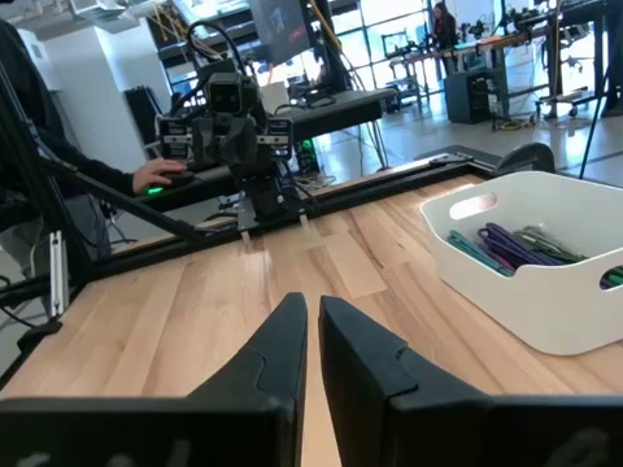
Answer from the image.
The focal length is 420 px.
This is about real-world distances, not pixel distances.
Between the spot at pixel (183, 286) and the spot at pixel (443, 31), how far is it? -> The distance separating the spot at pixel (443, 31) and the spot at pixel (183, 286) is roughly 4398 millimetres.
Please tell me the depth of the table at (240, 292) as seen from the camera. -> The z-distance from the camera to the table at (240, 292) is 558 millimetres.
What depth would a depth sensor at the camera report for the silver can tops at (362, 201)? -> This photo doesn't show any silver can tops.
